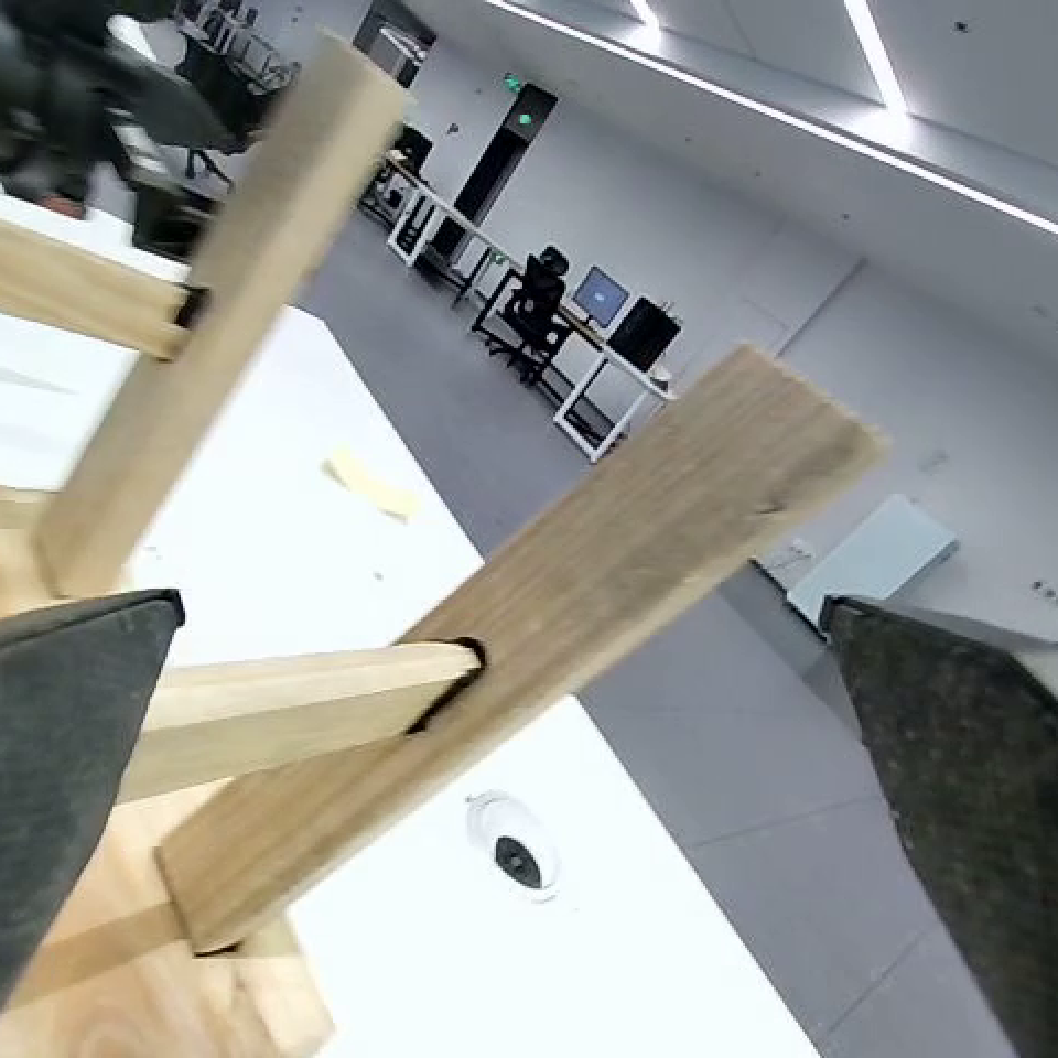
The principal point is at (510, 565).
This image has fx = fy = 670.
[request] Taking the camera as the origin, where is the small round white fitting? Express it as x, y, z in centimeters along x right, y down, z forward.
[reply] (0.3, 13.6, 31.9)
[request] pos of the crossbar relative to cam, x right, y down, z forward, in centimeters
[reply] (-4.2, 2.6, 13.9)
